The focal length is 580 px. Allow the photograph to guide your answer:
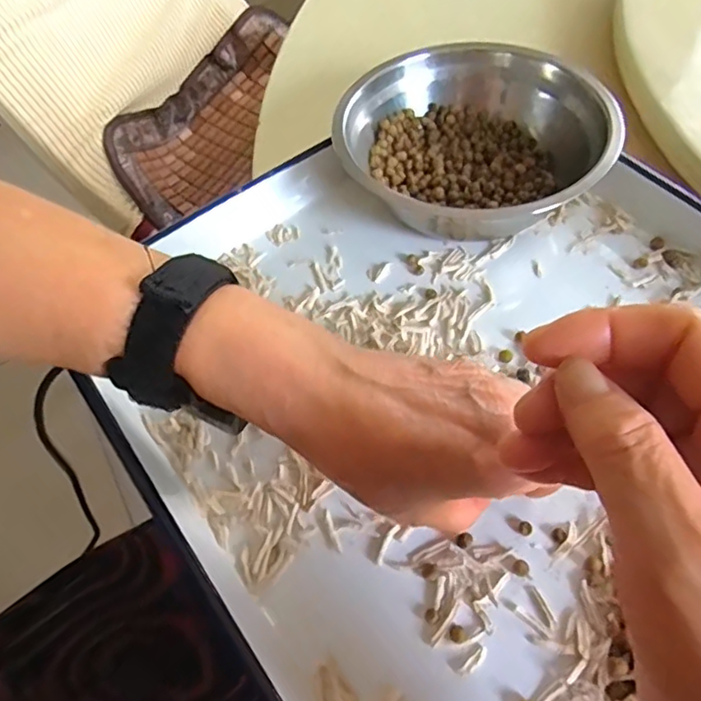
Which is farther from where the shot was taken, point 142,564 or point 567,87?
point 142,564

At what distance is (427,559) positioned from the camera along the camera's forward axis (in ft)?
0.930

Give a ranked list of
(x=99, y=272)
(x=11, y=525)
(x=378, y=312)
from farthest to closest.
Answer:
1. (x=11, y=525)
2. (x=378, y=312)
3. (x=99, y=272)

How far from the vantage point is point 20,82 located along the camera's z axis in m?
0.702

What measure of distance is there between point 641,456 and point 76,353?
0.204m

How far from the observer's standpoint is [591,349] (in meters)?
0.167

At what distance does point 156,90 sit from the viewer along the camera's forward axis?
842 millimetres

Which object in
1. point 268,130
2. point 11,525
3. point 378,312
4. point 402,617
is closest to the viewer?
point 402,617

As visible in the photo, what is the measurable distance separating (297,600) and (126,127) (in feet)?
2.396

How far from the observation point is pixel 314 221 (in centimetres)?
41.2

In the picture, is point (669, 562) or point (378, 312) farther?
point (378, 312)

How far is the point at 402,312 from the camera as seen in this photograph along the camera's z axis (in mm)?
356

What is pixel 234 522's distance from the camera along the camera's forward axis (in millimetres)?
306

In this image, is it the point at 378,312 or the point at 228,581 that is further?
the point at 378,312

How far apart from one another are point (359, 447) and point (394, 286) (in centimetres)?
16.8

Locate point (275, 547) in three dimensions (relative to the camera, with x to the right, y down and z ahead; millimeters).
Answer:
(-38, 100, 294)

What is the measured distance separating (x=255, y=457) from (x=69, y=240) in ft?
0.481

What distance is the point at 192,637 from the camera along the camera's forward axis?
0.434 m

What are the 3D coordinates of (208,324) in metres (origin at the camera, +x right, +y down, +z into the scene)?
(-0.055, -0.010, 0.225)

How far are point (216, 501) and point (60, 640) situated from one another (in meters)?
0.203

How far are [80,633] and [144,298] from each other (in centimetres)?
31.3

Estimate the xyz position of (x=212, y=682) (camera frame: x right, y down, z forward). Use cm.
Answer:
(-9.5, 22.9, 40.2)

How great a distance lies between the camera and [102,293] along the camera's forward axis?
0.223 meters
